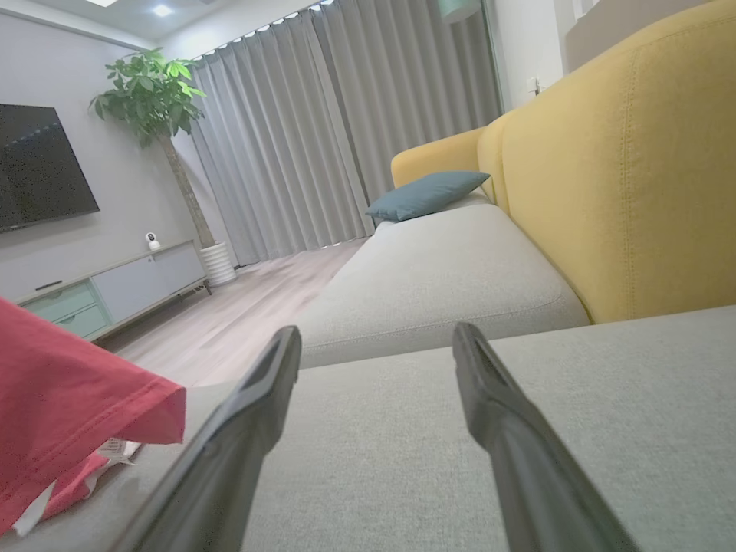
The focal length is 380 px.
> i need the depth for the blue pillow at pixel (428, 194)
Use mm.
1701 mm.
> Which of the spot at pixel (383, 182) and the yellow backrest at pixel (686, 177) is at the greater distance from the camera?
The spot at pixel (383, 182).
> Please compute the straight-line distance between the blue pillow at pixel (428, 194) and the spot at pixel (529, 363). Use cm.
142.1 cm.
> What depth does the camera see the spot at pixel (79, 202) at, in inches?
101.2 in.
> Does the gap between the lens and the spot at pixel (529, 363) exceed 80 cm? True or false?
False.
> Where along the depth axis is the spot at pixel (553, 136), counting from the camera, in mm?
692 mm.
